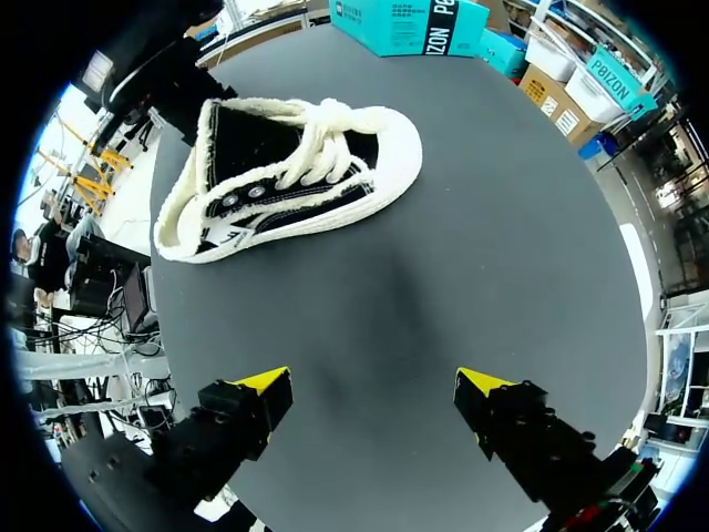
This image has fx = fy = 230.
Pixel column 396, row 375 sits 187 millimetres from the camera.
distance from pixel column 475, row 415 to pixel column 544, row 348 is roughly 182 millimetres
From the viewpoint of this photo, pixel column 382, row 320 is 195 millimetres away.
